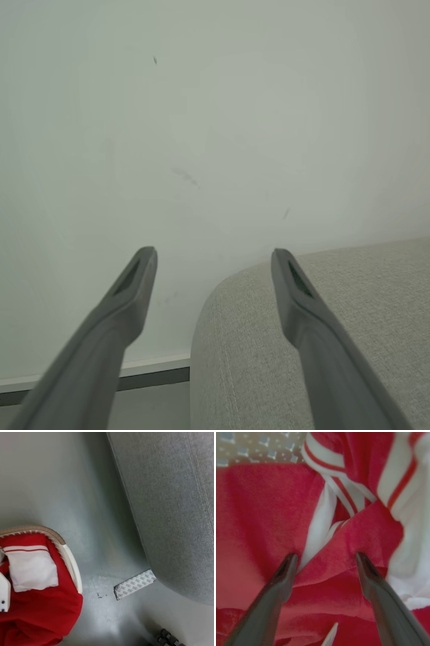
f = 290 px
Operator: In this picture, how far from the camera is the dark baseboard at [5, 396] in millimeters?
Robot: 559 millimeters
Operator: In this image, which is closer: pixel [141, 402] or pixel [292, 25]?
Robot: Pixel [292, 25]
Operator: How far away does pixel [60, 237] sit from the point where this was shot in millimeters?
Robot: 470 millimeters
Operator: What is the distance between the dark baseboard at [5, 396] and pixel [69, 85], measured point to point in millimeters?
Robot: 622 millimeters
Operator: In this image, which is closer: pixel [373, 349] or pixel [69, 85]?
Robot: Pixel [373, 349]
